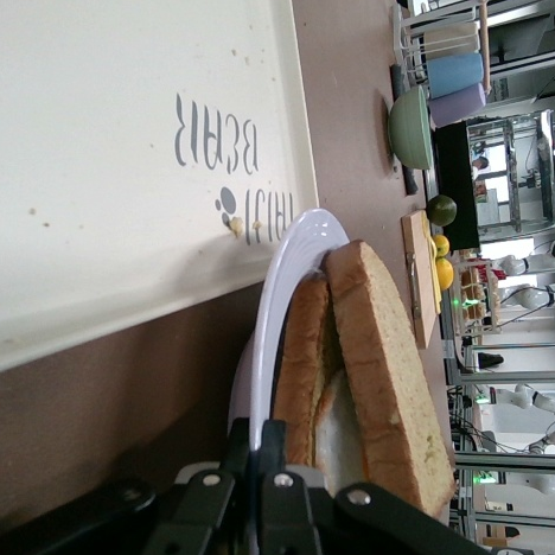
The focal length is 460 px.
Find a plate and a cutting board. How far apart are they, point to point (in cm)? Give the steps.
Plate: at (316, 233), depth ~ 22.2 cm
Cutting board: at (423, 312), depth ~ 83.0 cm
Offset in the image plane ~ 24.3 cm
Depth offset = 83.0 - 22.2 = 60.8 cm
Total distance = sqrt(offset in the image plane**2 + depth offset**2) = sqrt(24.3**2 + 60.8**2) = 65.5 cm
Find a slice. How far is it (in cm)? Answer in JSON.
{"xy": [406, 452], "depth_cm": 18.5}
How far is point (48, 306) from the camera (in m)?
0.124
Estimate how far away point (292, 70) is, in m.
0.309
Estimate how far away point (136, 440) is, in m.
0.152
